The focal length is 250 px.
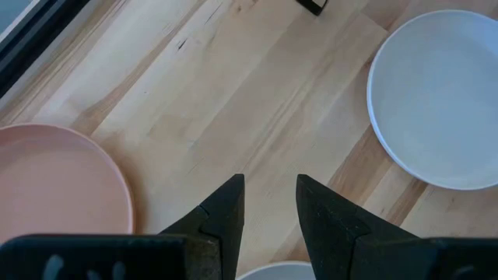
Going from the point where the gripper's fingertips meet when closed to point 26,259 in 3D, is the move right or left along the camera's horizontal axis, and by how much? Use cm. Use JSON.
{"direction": "left", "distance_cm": 4.2}

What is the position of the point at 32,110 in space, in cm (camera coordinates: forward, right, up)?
(25.6, -22.5, 3.2)

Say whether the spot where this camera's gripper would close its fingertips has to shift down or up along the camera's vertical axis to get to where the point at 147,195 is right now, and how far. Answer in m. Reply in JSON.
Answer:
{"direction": "down", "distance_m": 0.034}

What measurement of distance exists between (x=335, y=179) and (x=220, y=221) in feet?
0.73

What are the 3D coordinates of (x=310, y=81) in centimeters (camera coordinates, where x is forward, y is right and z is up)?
(27.2, 6.5, 6.6)

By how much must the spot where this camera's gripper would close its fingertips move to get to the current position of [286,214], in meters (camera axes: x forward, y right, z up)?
(0.150, 0.027, -0.055)

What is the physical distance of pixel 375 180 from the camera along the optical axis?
0.27 metres

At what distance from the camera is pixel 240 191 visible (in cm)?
8.7

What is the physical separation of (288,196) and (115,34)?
0.25m

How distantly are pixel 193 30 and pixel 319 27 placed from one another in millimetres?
138

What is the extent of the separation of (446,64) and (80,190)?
414 mm

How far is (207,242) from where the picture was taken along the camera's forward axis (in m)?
0.04

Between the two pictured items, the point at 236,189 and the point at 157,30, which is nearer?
the point at 236,189

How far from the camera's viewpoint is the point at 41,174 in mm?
252

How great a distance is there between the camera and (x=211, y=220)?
6.5cm

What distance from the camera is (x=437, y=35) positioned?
0.28 meters

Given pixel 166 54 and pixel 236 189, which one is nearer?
pixel 236 189

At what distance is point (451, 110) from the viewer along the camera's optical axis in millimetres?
274

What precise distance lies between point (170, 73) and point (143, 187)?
12.1cm

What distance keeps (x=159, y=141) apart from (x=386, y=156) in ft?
0.79

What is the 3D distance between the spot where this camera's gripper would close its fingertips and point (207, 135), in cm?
16.5

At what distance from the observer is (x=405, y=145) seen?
0.27 m

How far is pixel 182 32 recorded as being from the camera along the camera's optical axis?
0.885 feet

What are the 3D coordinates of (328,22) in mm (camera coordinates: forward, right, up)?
(278, 87, 133)

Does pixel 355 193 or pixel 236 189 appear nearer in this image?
pixel 236 189
